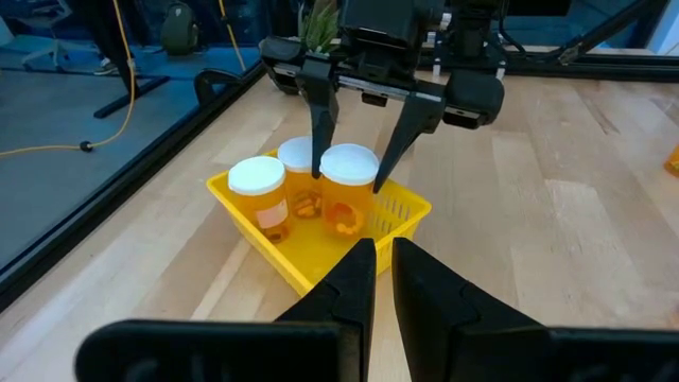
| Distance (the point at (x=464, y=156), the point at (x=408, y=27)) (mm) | 225 |
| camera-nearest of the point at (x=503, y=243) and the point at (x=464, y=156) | point at (x=503, y=243) |
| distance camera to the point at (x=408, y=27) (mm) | 213 |
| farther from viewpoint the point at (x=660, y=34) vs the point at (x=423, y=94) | point at (x=660, y=34) |
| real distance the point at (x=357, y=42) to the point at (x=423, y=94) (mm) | 63 |
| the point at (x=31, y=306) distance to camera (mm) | 262 |
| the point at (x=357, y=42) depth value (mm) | 255 |
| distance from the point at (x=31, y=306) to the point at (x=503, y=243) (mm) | 383 |
